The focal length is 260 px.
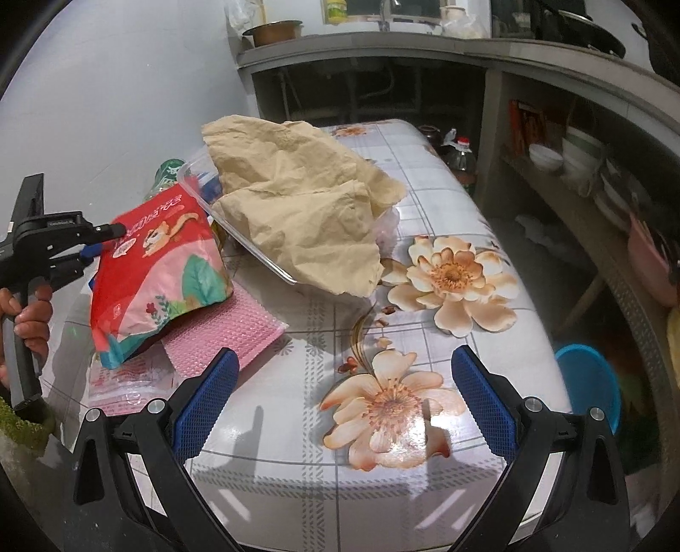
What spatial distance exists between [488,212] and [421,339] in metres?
1.03

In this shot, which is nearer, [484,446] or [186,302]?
[484,446]

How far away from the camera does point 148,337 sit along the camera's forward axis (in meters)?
0.14

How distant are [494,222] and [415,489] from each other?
110.9 centimetres

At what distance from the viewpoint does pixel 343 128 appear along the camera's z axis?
1.795ft

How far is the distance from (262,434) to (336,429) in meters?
0.05

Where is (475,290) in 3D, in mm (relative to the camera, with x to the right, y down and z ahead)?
(103, 9, 194)

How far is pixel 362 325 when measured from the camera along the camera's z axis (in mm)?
187

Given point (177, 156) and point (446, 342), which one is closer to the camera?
point (446, 342)

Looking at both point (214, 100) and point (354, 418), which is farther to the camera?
point (214, 100)

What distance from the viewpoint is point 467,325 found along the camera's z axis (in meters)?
0.17

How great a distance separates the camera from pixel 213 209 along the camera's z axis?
0.631 feet

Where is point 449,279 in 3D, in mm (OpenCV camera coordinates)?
(84, 0, 205)

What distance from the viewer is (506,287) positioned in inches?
7.59

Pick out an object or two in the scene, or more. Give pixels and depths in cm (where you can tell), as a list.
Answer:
- clear plastic tray [238,238]
- bottle [461,157]: 85.0 cm
- pink bubble mailer [230,327]: 15.9 cm
- blue tub [591,382]

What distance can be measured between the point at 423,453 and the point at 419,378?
0.163 ft

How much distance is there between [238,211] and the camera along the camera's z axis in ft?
0.57

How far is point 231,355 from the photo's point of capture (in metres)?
0.10
